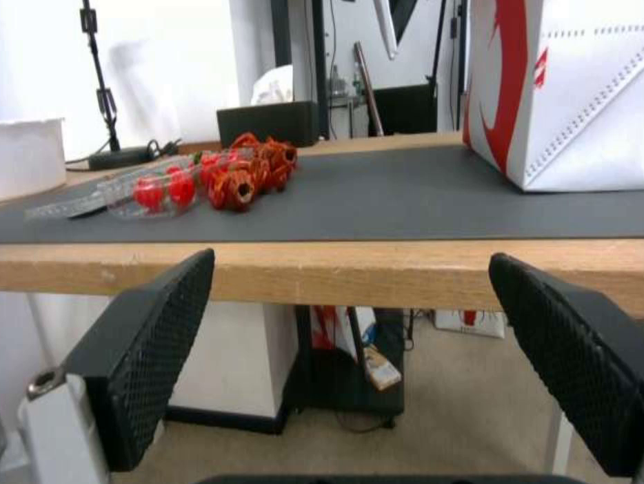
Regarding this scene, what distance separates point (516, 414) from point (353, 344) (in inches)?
23.58

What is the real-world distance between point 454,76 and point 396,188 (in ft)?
8.135

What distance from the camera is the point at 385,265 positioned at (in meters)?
0.194

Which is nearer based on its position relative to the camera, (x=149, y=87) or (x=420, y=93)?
(x=149, y=87)

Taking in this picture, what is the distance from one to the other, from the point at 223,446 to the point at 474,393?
0.938 m

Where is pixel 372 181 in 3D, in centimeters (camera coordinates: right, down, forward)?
(5.9, -5.3, 38.8)

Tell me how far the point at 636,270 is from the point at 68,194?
2.228ft

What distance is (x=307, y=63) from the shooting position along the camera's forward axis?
1.314 meters

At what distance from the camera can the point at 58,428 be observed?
66 millimetres

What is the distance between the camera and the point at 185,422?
1.276 metres

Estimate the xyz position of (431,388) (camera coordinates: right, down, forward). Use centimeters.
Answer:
(43.0, 42.8, 130.3)

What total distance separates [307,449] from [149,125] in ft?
3.036

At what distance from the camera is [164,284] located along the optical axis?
0.323 ft

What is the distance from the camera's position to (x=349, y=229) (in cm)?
25.1

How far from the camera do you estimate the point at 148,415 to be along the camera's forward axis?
86mm

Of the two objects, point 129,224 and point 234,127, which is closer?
point 129,224

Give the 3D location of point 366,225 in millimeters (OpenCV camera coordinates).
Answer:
(34, -10, 257)

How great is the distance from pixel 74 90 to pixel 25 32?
7.29 inches

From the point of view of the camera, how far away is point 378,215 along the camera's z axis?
27.5 centimetres

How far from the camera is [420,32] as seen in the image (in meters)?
2.556

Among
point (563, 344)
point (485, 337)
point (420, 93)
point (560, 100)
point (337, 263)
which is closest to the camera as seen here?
point (563, 344)

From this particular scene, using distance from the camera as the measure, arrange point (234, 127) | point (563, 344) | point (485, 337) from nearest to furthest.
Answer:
point (563, 344), point (234, 127), point (485, 337)

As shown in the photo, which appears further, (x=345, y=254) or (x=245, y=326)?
(x=245, y=326)
